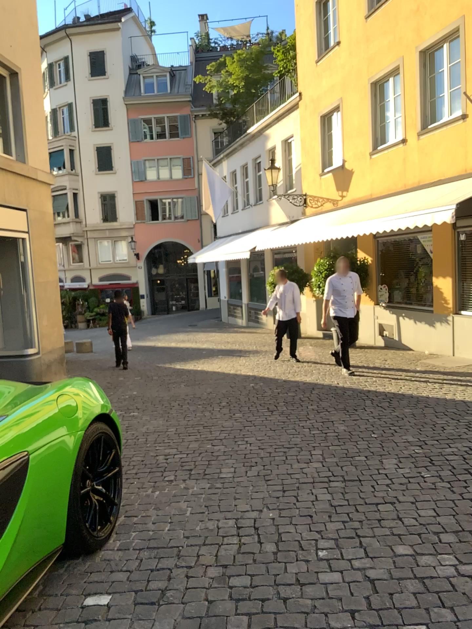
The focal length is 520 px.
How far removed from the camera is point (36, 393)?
267 centimetres

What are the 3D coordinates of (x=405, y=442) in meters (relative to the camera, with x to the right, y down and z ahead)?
(1.37, 1.08, 4.22)

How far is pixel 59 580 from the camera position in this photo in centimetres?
256

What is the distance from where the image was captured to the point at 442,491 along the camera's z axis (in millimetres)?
3248

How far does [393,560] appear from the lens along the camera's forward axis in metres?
2.47

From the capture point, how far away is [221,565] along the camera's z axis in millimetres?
2566

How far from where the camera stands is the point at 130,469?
13.6 ft

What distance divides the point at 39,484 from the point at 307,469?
212cm

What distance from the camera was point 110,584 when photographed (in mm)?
2469

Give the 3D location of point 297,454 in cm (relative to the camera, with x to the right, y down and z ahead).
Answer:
(50, 119, 422)

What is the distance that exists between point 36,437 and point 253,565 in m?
1.20

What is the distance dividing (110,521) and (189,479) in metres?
0.90

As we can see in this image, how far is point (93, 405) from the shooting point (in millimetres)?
2707

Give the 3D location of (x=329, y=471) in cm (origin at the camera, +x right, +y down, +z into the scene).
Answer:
(68, 119, 378)

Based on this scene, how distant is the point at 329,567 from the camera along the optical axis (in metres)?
2.46
